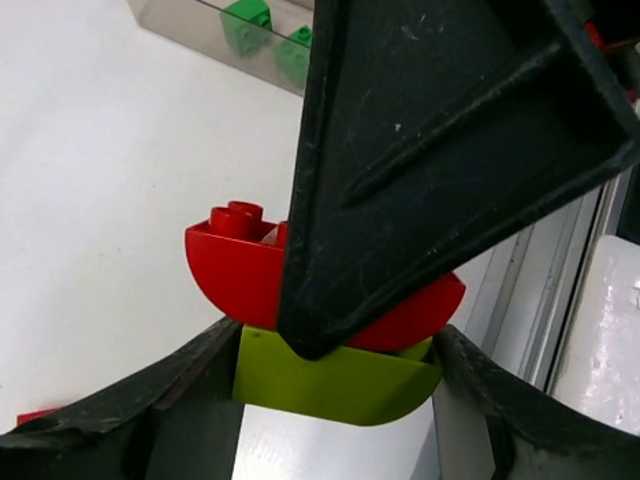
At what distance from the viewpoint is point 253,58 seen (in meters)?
0.408

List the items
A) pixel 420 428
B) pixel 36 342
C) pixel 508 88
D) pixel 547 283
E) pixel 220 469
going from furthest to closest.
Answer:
pixel 547 283
pixel 36 342
pixel 420 428
pixel 220 469
pixel 508 88

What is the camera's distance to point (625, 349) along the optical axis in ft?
1.114

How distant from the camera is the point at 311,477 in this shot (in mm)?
320

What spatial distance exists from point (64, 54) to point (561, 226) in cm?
40.4

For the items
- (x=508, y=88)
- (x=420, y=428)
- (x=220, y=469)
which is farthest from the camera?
(x=420, y=428)

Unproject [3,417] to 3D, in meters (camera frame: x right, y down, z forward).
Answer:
(-0.194, 0.109, 0.336)

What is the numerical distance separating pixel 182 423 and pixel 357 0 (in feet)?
0.260

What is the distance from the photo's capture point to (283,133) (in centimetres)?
40.9

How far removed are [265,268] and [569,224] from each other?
34.4 cm

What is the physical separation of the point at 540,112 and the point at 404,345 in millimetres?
57

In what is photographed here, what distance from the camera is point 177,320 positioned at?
0.357 m

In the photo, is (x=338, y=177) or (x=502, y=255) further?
(x=502, y=255)

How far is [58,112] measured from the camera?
0.417 metres

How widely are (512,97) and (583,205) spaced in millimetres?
353

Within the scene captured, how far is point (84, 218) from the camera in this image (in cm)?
38.5

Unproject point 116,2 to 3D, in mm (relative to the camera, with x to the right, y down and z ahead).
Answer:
(-163, -191, 456)

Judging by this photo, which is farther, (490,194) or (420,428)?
(420,428)

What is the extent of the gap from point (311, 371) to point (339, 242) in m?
0.035

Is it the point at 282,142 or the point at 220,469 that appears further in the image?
the point at 282,142

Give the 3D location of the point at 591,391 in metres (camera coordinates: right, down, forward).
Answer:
(0.176, 0.098, 0.330)

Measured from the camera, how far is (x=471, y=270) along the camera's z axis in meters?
0.370

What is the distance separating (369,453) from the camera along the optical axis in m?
0.324
